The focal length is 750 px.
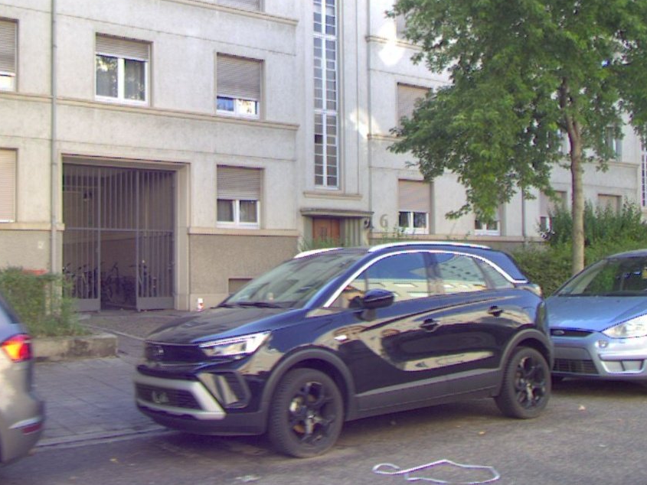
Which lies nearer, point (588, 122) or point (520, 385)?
point (520, 385)

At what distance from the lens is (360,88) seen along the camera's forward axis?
24120mm

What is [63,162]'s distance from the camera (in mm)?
21700

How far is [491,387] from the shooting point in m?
7.19

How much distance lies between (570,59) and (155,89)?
1014 cm

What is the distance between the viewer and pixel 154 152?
1928 centimetres

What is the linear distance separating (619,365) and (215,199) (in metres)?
14.2

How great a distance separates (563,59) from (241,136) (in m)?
9.48

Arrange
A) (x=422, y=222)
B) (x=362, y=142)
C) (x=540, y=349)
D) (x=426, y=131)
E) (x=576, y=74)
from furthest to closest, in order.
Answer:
(x=422, y=222), (x=362, y=142), (x=426, y=131), (x=576, y=74), (x=540, y=349)

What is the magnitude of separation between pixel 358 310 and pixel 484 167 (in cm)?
1138

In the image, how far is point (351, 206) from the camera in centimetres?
2332

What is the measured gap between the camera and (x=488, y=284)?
7.38 m

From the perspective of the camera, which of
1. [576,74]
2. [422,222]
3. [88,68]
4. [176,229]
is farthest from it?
[422,222]

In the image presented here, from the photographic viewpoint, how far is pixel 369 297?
6.17 metres

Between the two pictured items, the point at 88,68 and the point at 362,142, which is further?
the point at 362,142

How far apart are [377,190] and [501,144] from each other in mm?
7691

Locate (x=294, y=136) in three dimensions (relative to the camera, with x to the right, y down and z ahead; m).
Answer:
(-0.90, -3.03, 22.42)

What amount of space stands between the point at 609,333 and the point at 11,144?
13.7 m

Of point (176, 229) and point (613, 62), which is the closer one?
point (613, 62)

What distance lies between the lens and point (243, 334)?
5.54 m

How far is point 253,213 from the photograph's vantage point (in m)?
21.6

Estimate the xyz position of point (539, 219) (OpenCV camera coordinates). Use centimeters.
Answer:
(664, -69, 2504)

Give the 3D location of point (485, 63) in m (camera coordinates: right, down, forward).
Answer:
(2.85, -3.12, 14.24)
